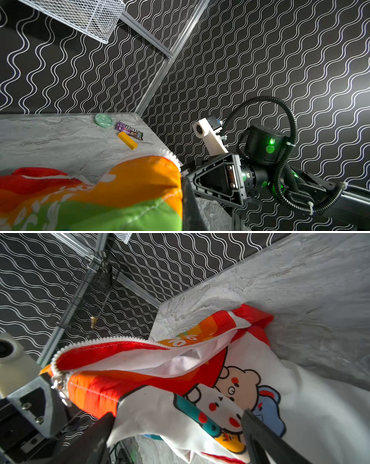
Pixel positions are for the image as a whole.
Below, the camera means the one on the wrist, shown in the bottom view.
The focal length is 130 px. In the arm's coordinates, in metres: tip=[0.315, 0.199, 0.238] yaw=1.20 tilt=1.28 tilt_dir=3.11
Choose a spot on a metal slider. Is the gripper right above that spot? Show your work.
Metal slider: at (59, 385)
Going straight down, the gripper lands at: (275, 436)
Offset right in the image ≈ -0.086 m
Offset up in the image ≈ 0.030 m
Image right, in the arm's axes = (cos(yaw), sin(yaw)) = (cos(1.20), sin(1.20)) = (0.362, 0.932)
Image up, in the arm's axes = (-sin(yaw), cos(yaw)) = (-0.932, 0.362)
Move = offset right × image right + offset up × image up = -0.086 × (0.362, 0.932) + 0.030 × (-0.932, 0.362) = (-0.059, -0.069) m
Target = tip + move = (0.315, 0.199) + (-0.059, -0.069) = (0.256, 0.130) m
Distance to move = √((-0.059)² + (-0.069)²) = 0.091 m
Lined up (within 0.02 m)? 0.091 ≥ 0.02, so no
